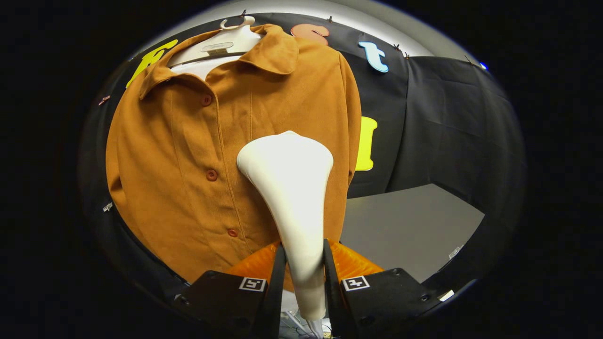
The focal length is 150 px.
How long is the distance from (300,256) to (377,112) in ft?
2.775

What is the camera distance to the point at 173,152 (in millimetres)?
133

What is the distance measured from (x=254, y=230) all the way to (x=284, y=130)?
0.517 feet

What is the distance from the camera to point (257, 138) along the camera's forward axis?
16.7 cm

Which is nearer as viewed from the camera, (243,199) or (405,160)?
(243,199)

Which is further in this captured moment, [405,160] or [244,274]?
[405,160]

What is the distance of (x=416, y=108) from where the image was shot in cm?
68.4

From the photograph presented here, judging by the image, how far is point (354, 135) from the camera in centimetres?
20.6

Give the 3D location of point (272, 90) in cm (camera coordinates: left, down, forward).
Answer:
(3.9, -11.6, 15.3)

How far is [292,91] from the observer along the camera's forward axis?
161 mm

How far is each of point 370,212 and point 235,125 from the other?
12.84 inches

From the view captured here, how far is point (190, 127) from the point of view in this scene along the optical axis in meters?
0.131

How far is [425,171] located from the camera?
74.1cm

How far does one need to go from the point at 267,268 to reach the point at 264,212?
11.0 cm

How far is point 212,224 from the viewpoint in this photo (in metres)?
0.175

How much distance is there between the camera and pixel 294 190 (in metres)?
0.126

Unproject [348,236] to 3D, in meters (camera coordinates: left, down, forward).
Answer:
(-0.081, 0.128, 0.257)

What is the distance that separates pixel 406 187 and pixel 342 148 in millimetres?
932

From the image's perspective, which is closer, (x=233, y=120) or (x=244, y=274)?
(x=244, y=274)

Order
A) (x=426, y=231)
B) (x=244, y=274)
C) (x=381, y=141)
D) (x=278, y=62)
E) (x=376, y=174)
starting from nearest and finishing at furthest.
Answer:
(x=244, y=274)
(x=278, y=62)
(x=426, y=231)
(x=381, y=141)
(x=376, y=174)

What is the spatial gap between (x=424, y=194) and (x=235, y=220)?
522 millimetres

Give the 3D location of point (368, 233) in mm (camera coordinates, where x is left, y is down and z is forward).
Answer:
(-123, 127, 262)

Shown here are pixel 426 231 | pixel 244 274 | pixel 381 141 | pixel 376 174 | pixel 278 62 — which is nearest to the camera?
pixel 244 274
